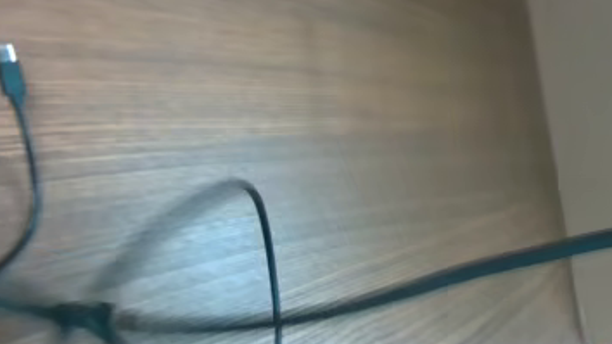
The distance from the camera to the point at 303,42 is 19.0in.
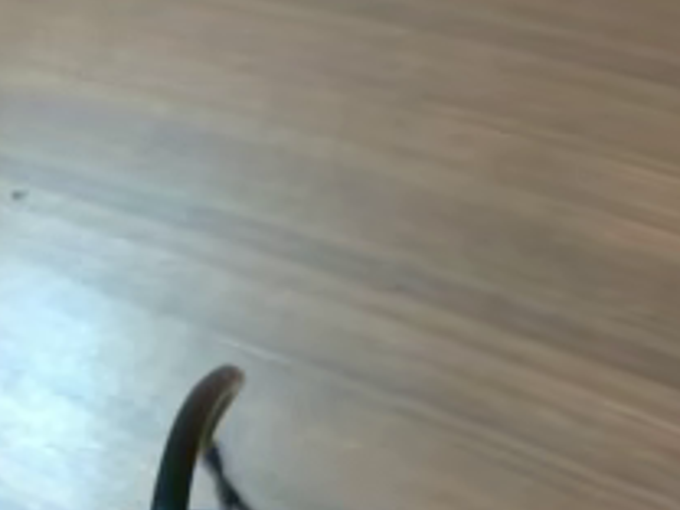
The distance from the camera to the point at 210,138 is 20.4in.
